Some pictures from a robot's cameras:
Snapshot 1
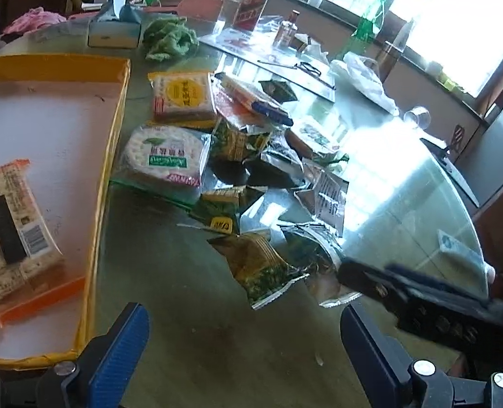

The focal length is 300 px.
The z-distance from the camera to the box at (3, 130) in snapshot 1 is 21.4 cm.
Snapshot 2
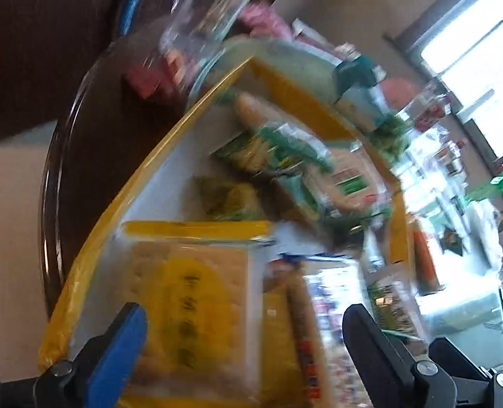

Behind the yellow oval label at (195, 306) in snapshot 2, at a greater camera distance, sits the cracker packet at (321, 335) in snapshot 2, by 2.8 cm.
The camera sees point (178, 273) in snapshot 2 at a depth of 12.9 cm.
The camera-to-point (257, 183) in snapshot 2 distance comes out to 22.1 cm.
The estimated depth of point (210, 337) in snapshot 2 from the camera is 11.7 cm.
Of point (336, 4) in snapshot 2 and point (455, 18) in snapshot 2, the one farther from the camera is point (336, 4) in snapshot 2.
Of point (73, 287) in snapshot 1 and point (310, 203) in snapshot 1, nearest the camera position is point (73, 287) in snapshot 1.
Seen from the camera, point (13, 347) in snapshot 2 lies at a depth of 59.6 cm.
